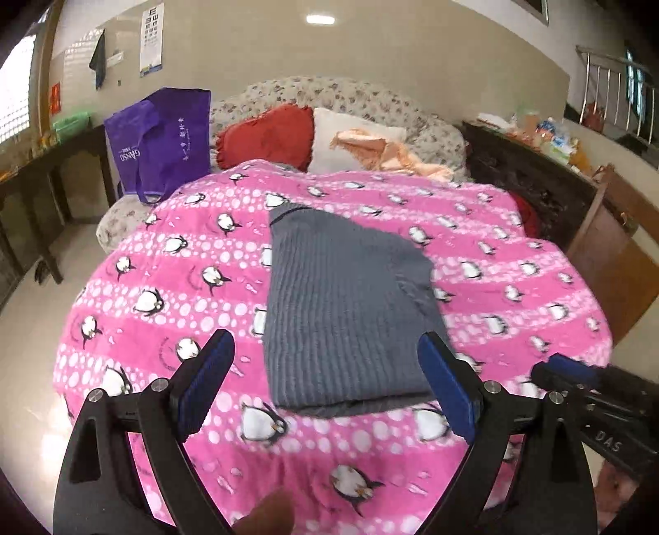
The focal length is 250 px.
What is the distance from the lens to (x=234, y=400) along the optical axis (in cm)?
24.1

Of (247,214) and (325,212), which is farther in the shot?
(247,214)

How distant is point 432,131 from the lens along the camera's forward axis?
1.020 meters

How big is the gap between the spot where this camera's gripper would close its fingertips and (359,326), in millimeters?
125

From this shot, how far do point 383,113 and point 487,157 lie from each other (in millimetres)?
628

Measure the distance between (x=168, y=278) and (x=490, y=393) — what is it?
1.379ft

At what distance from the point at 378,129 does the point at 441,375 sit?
1056mm

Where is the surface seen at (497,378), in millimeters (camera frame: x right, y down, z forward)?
(247, 158, 278)

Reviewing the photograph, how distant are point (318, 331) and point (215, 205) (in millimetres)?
369

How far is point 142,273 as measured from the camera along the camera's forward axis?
0.350m

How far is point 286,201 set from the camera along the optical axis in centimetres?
49.7

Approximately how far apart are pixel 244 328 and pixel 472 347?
12.96 inches

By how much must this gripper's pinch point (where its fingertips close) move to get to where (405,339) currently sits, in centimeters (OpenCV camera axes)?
(7.9, 3.5, 10.4)

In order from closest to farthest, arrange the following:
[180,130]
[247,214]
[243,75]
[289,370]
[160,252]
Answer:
[289,370] → [160,252] → [247,214] → [180,130] → [243,75]

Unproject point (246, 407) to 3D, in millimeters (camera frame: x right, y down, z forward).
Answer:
(-86, 151, 237)

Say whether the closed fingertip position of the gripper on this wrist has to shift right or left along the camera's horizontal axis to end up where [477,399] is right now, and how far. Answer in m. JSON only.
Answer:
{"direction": "right", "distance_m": 0.049}

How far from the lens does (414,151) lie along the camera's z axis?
3.389ft

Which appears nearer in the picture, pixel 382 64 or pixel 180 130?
pixel 180 130

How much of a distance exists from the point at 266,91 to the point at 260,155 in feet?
1.213

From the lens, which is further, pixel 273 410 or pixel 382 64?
pixel 382 64

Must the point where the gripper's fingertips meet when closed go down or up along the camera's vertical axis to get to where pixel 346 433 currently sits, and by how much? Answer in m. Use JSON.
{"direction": "down", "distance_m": 0.137}

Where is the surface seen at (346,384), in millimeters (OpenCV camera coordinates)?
(18, 103, 210)

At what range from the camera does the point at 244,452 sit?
0.197 meters

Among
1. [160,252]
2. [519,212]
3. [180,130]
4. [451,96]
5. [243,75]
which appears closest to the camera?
[160,252]

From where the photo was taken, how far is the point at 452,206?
58.1 cm

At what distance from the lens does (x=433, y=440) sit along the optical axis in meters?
0.213

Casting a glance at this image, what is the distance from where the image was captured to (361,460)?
0.200 m
